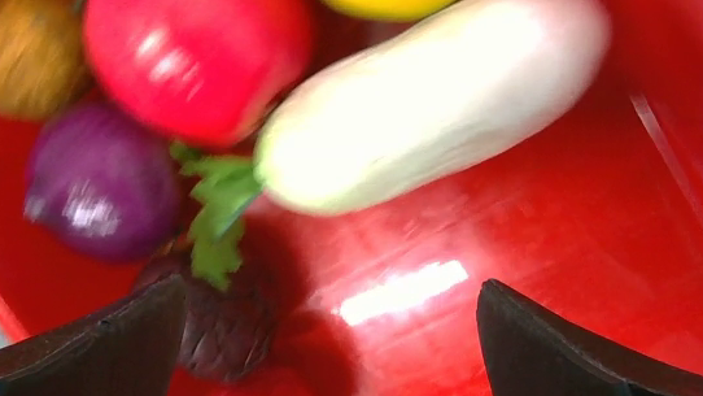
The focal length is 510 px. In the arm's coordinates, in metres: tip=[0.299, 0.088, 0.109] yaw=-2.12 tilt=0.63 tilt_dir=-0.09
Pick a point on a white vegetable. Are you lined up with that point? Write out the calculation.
White vegetable: pixel (441, 98)
Going straight down, the gripper lands at: (400, 208)
Offset right in the image ≈ 0.024 m
Offset up in the image ≈ 0.052 m
Image right, in the arm's axes = (cos(yaw), sin(yaw)) = (cos(-2.12), sin(-2.12)) = (-0.522, -0.853)
Image up, in the arm's axes = (-sin(yaw), cos(yaw)) = (0.853, -0.522)
Move = offset right × image right + offset up × image up = 0.024 × (-0.522, -0.853) + 0.052 × (0.853, -0.522) = (0.032, -0.048) m
Goal = tip + move = (0.299, 0.088) + (0.032, -0.048) = (0.331, 0.040) m
Length of the move = √(0.032² + (-0.048)²) = 0.058 m
Lined up (within 0.02 m)? 0.058 ≥ 0.02, so no
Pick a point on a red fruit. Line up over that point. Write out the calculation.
Red fruit: pixel (199, 26)
Going straight down, the gripper lands at: (400, 208)
Offset right in the image ≈ -0.050 m
Offset up in the image ≈ 0.075 m
Image right, in the arm's axes = (cos(yaw), sin(yaw)) = (cos(-2.12), sin(-2.12)) = (-0.522, -0.853)
Image up, in the arm's axes = (-sin(yaw), cos(yaw)) = (0.853, -0.522)
Move = offset right × image right + offset up × image up = -0.050 × (-0.522, -0.853) + 0.075 × (0.853, -0.522) = (0.090, 0.004) m
Goal = tip + move = (0.299, 0.088) + (0.090, 0.004) = (0.389, 0.092) m
Length of the move = √(0.090² + 0.004²) = 0.090 m
Lined up to begin with (within 0.02 m)? 0.090 ≥ 0.02, so no
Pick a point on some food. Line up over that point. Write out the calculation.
Food: pixel (22, 48)
Going straight down, the gripper lands at: (400, 208)
Offset right in the image ≈ -0.157 m
Offset up in the image ≈ 0.070 m
Image right, in the arm's axes = (cos(yaw), sin(yaw)) = (cos(-2.12), sin(-2.12)) = (-0.522, -0.853)
Image up, in the arm's axes = (-sin(yaw), cos(yaw)) = (0.853, -0.522)
Move = offset right × image right + offset up × image up = -0.157 × (-0.522, -0.853) + 0.070 × (0.853, -0.522) = (0.142, 0.097) m
Goal = tip + move = (0.299, 0.088) + (0.142, 0.097) = (0.441, 0.185) m
Length of the move = √(0.142² + 0.097²) = 0.172 m
Lined up to begin with (within 0.02 m)? 0.172 ≥ 0.02, so no
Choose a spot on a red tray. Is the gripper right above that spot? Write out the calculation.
Red tray: pixel (614, 217)
Going straight down, the gripper lands at: (400, 208)
Offset right in the image ≈ 0.089 m
Offset up in the image ≈ 0.003 m
Image right, in the arm's axes = (cos(yaw), sin(yaw)) = (cos(-2.12), sin(-2.12)) = (-0.522, -0.853)
Image up, in the arm's axes = (-sin(yaw), cos(yaw)) = (0.853, -0.522)
Move = offset right × image right + offset up × image up = 0.089 × (-0.522, -0.853) + 0.003 × (0.853, -0.522) = (-0.044, -0.077) m
Goal = tip + move = (0.299, 0.088) + (-0.044, -0.077) = (0.255, 0.011) m
Length of the move = √((-0.044)² + (-0.077)²) = 0.089 m
Lined up (within 0.02 m)? 0.089 ≥ 0.02, so no
